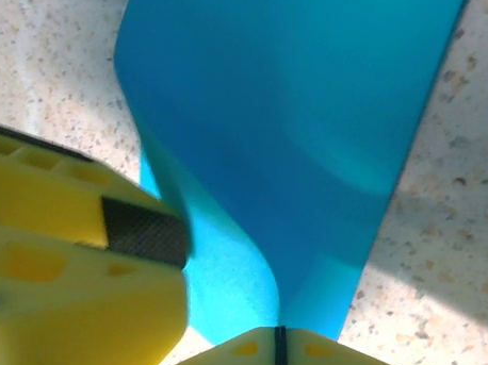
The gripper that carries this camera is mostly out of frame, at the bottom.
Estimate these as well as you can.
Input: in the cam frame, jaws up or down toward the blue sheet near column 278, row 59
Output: up
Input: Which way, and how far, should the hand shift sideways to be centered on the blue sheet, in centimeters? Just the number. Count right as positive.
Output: -0.1
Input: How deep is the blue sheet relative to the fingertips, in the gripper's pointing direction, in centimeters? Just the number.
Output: 4.1
